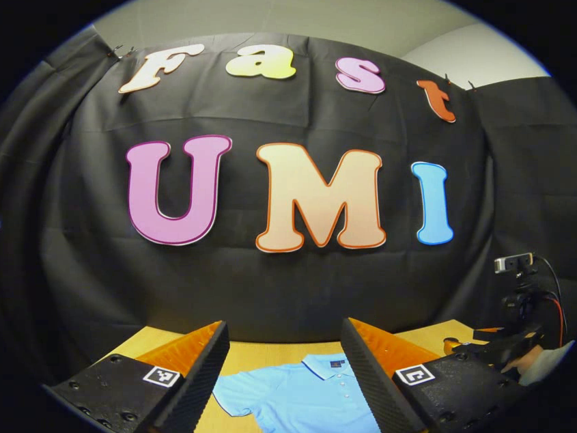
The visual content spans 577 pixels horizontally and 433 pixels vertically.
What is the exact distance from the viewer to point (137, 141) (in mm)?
504

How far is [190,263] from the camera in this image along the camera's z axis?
503 millimetres

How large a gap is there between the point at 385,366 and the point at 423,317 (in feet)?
2.252

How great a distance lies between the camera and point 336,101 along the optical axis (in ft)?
1.926

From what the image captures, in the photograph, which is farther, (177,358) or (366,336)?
(366,336)

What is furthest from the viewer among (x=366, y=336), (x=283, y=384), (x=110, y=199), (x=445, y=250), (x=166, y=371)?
(x=445, y=250)

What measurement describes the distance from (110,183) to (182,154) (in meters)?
0.267

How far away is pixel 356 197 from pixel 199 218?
398mm

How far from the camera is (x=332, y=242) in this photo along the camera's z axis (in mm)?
528

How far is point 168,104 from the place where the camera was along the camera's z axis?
52.1 cm

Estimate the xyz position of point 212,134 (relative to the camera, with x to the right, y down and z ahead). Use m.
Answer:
(-0.203, -0.253, 0.523)

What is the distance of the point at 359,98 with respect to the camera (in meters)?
0.596

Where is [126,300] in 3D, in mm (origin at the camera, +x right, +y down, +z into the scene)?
(-509, 287, 495)

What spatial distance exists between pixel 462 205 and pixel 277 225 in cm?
61.9

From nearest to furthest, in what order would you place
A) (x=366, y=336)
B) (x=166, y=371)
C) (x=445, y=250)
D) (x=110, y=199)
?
(x=166, y=371), (x=366, y=336), (x=110, y=199), (x=445, y=250)

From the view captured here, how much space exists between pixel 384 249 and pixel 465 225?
35.1 centimetres

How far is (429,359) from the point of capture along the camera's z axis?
0.067m

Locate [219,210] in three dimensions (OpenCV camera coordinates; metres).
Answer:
(-0.167, -0.017, 0.511)

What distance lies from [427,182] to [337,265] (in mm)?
402

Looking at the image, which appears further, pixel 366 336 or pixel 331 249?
pixel 331 249

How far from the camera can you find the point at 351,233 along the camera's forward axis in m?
0.532

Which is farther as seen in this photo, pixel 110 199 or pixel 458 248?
pixel 458 248

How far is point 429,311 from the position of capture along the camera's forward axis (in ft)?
1.787
